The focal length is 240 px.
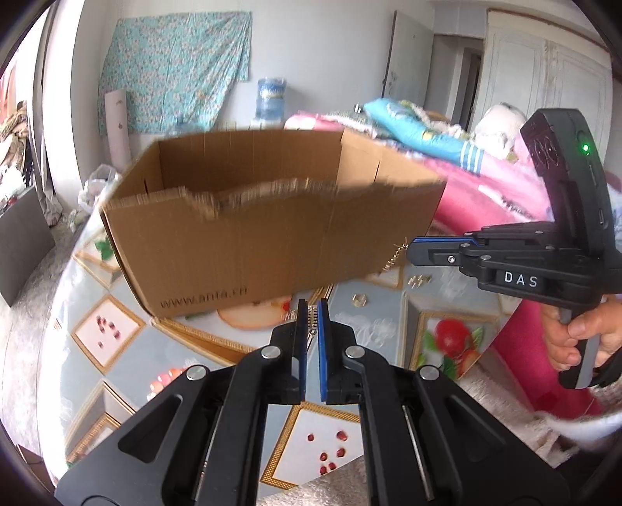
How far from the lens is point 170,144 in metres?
0.269

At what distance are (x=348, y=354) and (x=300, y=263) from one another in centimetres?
12.5

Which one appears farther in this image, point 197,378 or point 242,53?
point 242,53

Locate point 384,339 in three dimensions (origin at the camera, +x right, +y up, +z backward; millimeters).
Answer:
(63, -80, -192)

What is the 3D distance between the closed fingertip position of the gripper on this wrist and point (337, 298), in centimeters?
10.0

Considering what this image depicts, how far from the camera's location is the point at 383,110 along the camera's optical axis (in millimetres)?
811

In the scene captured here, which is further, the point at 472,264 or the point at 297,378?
the point at 472,264

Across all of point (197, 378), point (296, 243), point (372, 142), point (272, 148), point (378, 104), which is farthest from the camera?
point (378, 104)

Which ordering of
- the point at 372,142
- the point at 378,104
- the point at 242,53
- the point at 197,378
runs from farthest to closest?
the point at 242,53, the point at 378,104, the point at 372,142, the point at 197,378

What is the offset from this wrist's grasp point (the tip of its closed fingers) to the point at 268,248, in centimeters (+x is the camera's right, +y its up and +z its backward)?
(-3.3, 3.4, -4.4)

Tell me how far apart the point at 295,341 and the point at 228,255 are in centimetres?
9.8

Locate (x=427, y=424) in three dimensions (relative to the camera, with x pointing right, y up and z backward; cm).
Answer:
(3.2, -5.0, -4.8)

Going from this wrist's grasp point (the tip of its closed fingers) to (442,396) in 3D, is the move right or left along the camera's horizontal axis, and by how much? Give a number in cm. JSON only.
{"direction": "right", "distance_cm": 3.8}

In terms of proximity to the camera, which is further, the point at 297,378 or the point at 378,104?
the point at 378,104

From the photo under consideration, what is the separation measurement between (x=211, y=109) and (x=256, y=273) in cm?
211.3

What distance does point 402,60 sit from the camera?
199.8 cm

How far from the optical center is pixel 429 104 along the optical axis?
2.547 m

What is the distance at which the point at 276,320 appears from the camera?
197 mm

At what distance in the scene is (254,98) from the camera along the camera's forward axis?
5.947ft

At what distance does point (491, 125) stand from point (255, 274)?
1.611 metres

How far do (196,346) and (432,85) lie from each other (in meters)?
3.595

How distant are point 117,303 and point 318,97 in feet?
7.994

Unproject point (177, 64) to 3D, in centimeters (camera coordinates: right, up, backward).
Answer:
(-111.5, 150.9, -128.4)

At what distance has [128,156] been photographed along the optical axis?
1420 millimetres

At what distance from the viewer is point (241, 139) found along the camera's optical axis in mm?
314

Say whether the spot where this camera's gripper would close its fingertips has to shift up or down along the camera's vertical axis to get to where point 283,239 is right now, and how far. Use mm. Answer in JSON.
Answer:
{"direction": "up", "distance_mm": 41}

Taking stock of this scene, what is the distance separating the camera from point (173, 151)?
27.6 centimetres
